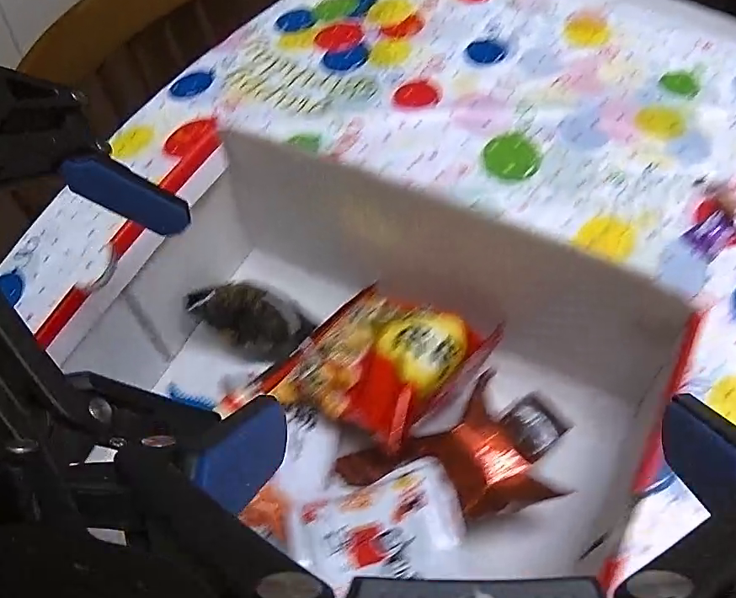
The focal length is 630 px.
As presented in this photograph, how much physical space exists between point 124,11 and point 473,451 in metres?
0.649

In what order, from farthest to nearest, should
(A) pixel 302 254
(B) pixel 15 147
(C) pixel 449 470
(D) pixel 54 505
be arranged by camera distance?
(A) pixel 302 254 → (C) pixel 449 470 → (B) pixel 15 147 → (D) pixel 54 505

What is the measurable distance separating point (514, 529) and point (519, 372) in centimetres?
9.5

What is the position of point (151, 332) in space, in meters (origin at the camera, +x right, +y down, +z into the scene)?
(-0.129, 0.021, 0.359)

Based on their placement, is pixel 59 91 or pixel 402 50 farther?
pixel 402 50

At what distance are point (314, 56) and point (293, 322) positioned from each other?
296mm

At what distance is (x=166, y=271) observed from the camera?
35.1 cm

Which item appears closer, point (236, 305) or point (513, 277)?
point (513, 277)

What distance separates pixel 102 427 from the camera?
15.8 centimetres

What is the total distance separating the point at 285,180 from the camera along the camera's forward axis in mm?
353

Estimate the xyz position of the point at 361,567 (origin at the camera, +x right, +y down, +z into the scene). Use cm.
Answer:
(-0.6, 11.3, 24.9)

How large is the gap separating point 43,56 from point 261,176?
41.1 centimetres

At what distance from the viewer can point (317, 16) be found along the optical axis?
1.925 ft

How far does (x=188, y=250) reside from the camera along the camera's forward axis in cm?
36.5

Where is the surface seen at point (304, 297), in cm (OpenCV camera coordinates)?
(-4.1, -0.1, 40.6)

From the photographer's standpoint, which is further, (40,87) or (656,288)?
(656,288)

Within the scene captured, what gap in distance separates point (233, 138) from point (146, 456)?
0.934ft

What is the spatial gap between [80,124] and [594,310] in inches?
9.78

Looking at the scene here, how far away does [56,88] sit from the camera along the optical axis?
217 millimetres

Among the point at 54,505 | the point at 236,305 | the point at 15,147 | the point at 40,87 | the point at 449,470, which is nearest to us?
the point at 54,505

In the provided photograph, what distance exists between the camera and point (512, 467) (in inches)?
11.00

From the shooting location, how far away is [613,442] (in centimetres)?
33.1

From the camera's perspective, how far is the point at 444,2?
0.584 m
